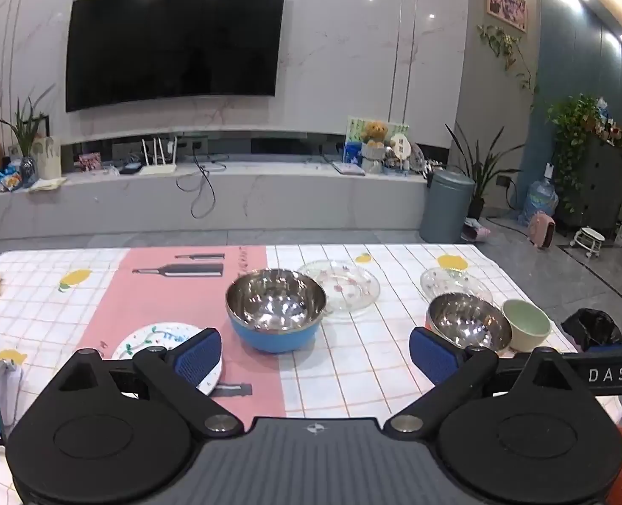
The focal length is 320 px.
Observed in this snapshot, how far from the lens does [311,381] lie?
0.356 m

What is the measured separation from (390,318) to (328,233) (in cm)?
120.8

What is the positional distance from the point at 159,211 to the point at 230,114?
635 millimetres

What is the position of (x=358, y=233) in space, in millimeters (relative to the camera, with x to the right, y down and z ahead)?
(258, -102, 1692)

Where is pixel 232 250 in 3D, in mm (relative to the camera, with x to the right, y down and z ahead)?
(-155, -5, 611)

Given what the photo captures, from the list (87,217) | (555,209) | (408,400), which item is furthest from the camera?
(555,209)

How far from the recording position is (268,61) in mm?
1359

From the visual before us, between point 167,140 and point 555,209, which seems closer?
point 167,140

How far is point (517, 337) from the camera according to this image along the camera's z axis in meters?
0.383

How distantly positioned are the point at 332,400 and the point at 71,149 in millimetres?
2000

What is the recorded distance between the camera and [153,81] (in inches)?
50.86

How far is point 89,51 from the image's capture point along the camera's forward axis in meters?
1.101

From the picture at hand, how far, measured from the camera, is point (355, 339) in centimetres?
42.6

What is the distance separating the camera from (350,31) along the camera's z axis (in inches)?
56.05

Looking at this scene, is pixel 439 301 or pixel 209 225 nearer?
pixel 439 301

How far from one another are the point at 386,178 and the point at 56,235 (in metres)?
1.905

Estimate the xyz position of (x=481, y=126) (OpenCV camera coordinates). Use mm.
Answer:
(1154, -854, 1794)

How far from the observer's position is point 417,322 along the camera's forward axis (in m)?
0.467

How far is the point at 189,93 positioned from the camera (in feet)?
4.477

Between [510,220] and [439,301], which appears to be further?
[510,220]

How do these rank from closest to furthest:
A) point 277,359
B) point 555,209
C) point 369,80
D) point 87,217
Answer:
point 277,359 < point 87,217 < point 369,80 < point 555,209

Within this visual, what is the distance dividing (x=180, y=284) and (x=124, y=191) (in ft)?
3.926

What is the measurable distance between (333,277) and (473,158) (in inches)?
70.96
